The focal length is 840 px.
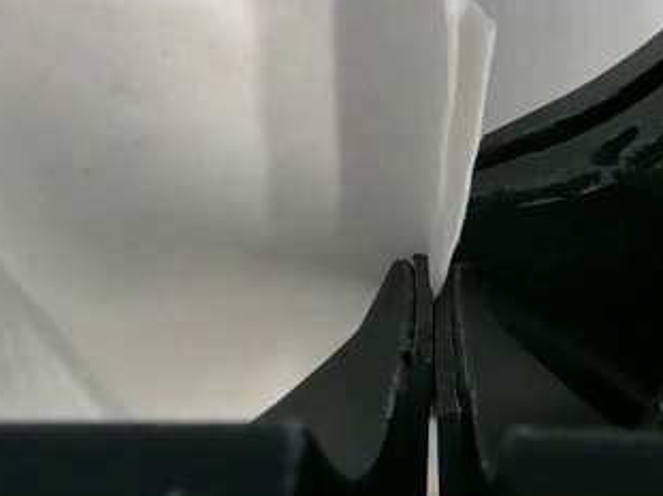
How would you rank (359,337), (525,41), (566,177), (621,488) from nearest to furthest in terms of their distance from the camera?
(621,488), (359,337), (566,177), (525,41)

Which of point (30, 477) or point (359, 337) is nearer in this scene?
point (30, 477)

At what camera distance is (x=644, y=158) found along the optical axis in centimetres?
12.0

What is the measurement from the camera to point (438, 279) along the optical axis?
14.0 cm

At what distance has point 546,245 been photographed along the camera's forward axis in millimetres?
141

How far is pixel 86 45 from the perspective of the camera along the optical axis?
0.436 feet

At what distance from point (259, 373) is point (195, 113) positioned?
0.052 meters

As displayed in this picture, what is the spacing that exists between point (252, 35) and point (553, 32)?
11.6 centimetres

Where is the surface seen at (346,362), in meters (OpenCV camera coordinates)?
(0.002, 0.013, 0.101)

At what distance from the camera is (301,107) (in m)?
0.141

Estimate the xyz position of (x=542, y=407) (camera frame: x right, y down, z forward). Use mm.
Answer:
(22, 16, 84)

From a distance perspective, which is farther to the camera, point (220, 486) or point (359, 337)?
point (359, 337)

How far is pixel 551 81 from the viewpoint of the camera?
225mm

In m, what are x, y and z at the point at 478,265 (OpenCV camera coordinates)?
(0.027, 0.003, 0.151)

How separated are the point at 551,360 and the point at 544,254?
0.062ft

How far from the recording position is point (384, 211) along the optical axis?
0.494 ft

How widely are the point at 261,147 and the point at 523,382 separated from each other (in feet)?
0.221

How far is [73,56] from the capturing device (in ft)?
0.437

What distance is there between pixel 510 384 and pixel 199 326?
0.079 meters

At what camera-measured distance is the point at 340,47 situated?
139 mm

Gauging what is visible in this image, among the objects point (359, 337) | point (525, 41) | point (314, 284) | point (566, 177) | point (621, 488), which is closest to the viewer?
point (621, 488)

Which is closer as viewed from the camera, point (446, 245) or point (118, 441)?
point (118, 441)
